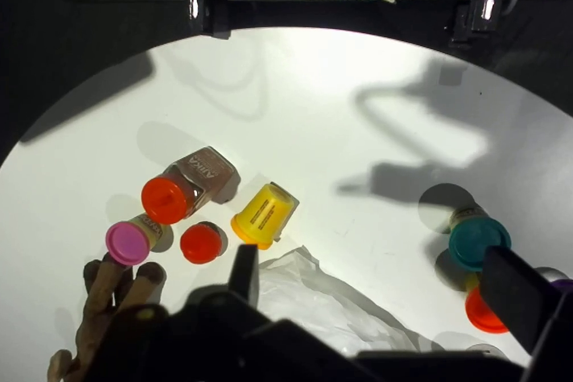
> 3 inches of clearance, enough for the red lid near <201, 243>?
Yes.
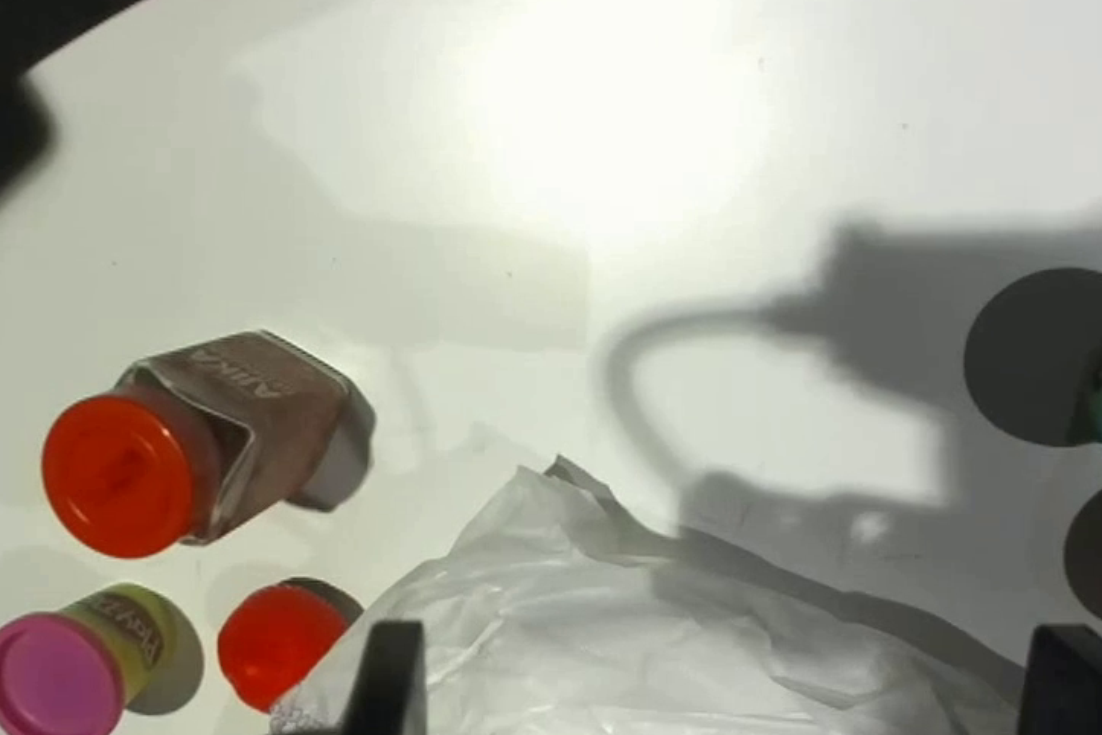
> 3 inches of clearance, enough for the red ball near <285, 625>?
Yes.
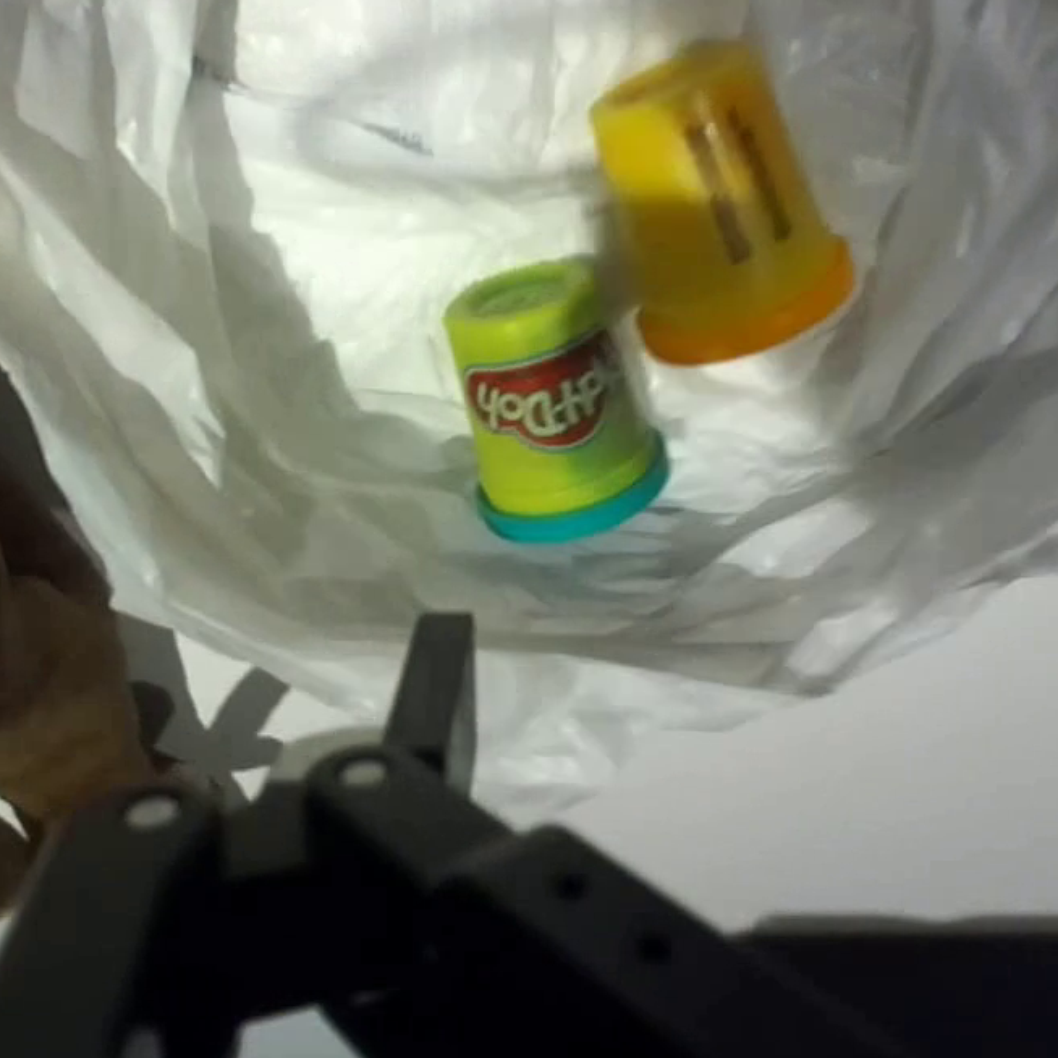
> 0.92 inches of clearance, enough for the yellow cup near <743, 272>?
No.
